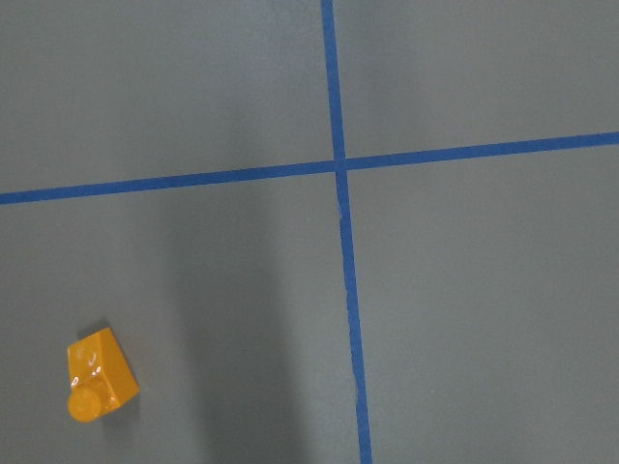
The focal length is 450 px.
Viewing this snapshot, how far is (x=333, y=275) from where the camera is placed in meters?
0.383

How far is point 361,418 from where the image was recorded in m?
0.383

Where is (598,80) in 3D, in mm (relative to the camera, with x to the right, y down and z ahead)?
(239, -125, 370)

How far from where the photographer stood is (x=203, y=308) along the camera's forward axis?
390 millimetres

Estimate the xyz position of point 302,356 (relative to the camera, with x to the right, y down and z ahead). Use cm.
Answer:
(-0.7, 10.8, 38.5)

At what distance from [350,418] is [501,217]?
21.4cm

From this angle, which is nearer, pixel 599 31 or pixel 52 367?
pixel 599 31

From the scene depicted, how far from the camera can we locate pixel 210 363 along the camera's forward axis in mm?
390

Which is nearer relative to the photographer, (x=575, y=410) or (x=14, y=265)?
(x=575, y=410)

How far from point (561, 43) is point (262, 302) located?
1.091ft

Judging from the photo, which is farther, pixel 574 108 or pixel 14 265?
pixel 14 265

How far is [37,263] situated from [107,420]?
6.01 inches

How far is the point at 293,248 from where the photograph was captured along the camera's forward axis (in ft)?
1.263

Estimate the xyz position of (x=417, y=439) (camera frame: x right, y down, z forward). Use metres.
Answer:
(0.091, 0.178, 0.381)

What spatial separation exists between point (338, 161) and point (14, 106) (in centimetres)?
29.3

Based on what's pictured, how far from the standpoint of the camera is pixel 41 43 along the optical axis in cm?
39.5

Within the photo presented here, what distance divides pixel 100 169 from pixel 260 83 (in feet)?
0.525

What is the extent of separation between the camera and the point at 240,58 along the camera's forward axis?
1.266 feet

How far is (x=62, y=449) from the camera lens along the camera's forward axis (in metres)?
0.398

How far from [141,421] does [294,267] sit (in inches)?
7.58

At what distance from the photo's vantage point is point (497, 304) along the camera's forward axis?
0.377m
